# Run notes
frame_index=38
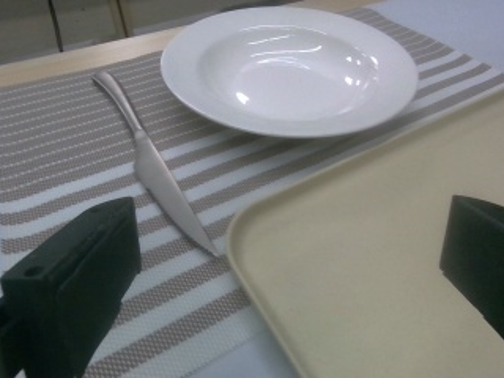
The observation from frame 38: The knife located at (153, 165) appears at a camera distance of 24 centimeters.
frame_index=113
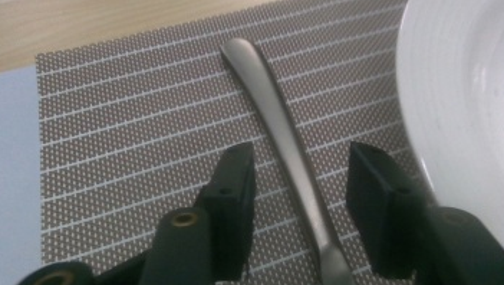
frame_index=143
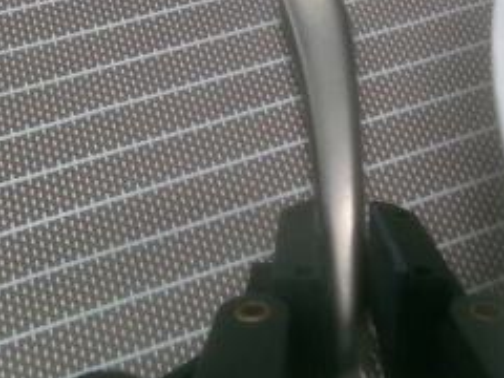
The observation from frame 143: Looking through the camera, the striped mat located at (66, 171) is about 12 centimeters away.
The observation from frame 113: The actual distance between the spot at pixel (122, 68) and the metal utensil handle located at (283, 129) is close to 8 centimeters.
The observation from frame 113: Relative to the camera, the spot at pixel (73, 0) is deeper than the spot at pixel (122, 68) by 5 centimeters.
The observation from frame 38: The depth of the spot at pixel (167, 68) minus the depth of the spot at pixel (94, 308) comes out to 21 centimeters.
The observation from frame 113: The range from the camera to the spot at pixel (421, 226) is 7 centimeters.
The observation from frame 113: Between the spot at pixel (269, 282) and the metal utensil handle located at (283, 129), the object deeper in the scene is the metal utensil handle located at (283, 129).
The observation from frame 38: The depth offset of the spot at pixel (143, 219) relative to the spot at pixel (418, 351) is 5 centimeters.
